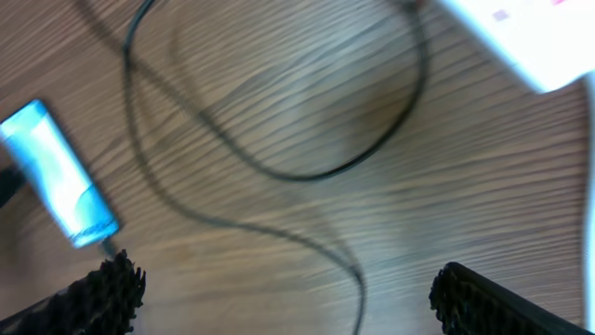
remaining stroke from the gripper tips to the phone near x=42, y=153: 22.4 cm
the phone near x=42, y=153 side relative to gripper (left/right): Left
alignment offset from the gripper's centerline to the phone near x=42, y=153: 27.3 cm left, 4.9 cm down
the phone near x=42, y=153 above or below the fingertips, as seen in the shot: Above
